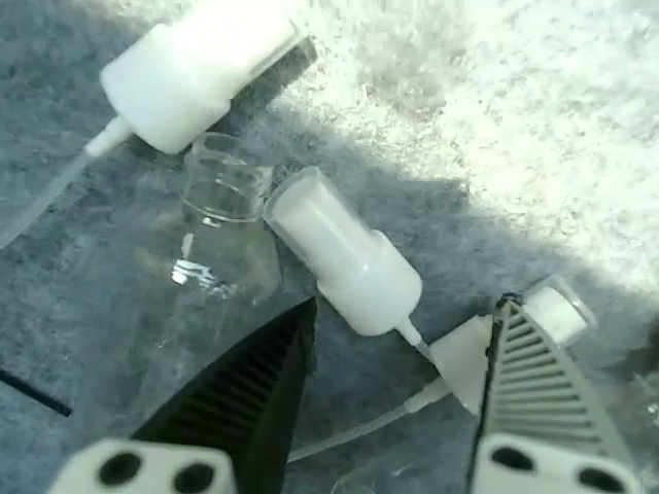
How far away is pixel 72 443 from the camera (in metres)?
0.17

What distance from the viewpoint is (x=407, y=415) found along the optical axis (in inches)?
5.89

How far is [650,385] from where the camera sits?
0.450ft

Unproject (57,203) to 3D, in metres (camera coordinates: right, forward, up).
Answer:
(-0.073, 0.126, 0.012)

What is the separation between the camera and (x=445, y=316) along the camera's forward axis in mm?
132

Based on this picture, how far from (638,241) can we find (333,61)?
0.09 metres

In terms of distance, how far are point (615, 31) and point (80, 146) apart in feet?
0.42

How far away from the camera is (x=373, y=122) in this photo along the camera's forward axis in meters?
0.11

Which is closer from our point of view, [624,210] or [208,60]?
[208,60]

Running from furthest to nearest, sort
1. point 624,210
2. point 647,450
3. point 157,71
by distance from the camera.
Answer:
point 647,450, point 624,210, point 157,71

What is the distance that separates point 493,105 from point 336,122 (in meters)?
0.04

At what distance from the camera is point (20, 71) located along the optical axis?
0.365 feet

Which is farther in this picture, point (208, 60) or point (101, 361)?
point (101, 361)

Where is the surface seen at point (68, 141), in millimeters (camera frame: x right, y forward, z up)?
(-66, 118, 27)

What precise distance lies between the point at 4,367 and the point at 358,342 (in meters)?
0.12

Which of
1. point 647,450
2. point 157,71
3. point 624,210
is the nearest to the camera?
point 157,71

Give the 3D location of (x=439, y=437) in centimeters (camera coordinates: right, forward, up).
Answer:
(3.6, 15.3, -6.3)

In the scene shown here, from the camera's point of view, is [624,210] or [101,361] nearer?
[624,210]

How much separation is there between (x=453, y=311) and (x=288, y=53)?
0.264 ft

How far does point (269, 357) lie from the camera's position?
0.11 metres

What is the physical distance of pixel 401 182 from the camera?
116mm

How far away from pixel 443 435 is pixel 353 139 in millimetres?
101

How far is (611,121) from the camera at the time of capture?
10.6 cm
